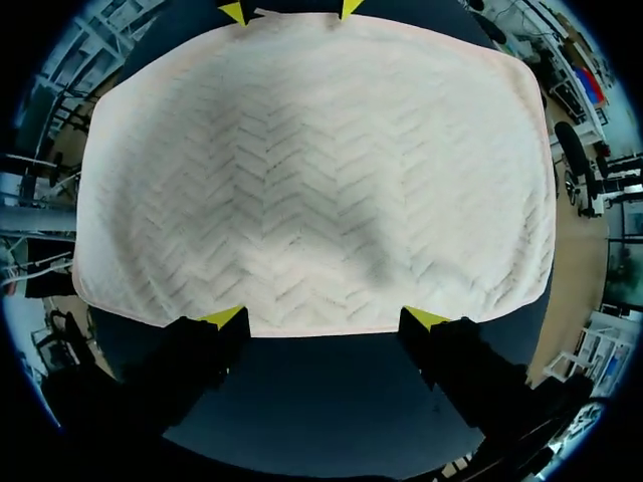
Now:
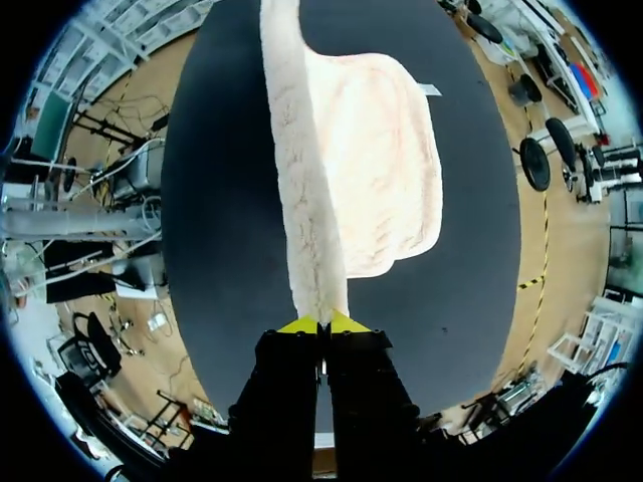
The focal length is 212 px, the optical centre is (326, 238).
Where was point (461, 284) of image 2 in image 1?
hidden
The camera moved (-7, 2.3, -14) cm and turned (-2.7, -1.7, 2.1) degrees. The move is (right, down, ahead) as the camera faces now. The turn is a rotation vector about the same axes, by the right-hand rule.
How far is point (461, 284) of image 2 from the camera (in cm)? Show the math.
Same point in image 1: hidden, so can't triangulate
Depth by eye ≈ 29.5 cm
